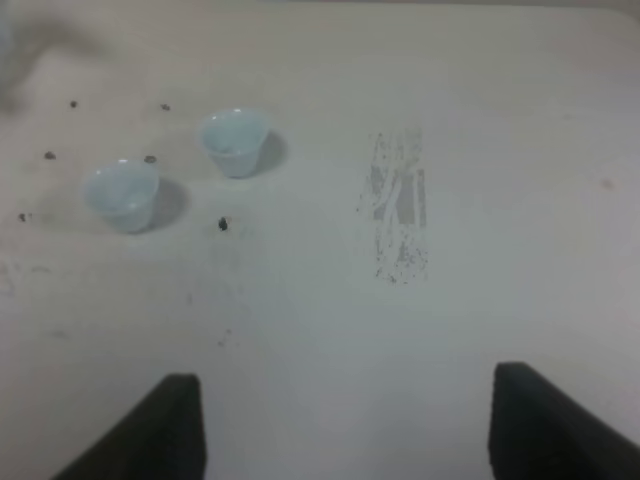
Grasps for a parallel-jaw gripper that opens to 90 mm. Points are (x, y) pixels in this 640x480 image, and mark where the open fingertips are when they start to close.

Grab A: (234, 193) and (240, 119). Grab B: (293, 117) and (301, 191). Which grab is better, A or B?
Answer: A

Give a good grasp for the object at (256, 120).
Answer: [[189, 149], [282, 157]]

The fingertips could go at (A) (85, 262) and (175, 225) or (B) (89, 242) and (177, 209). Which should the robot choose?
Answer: B

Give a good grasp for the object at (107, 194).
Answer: [[77, 196], [177, 224]]

